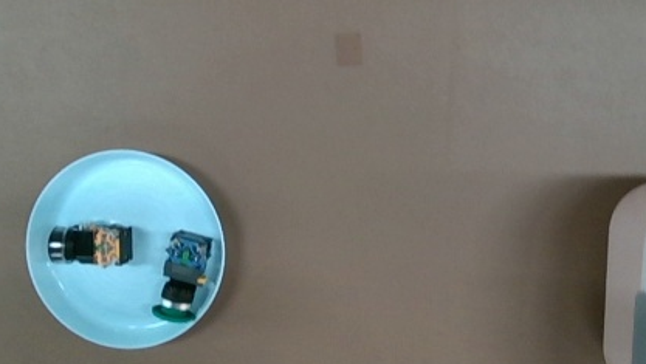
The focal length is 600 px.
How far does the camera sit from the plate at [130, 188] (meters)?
0.56 meters.

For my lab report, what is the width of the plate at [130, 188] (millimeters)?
184 millimeters.

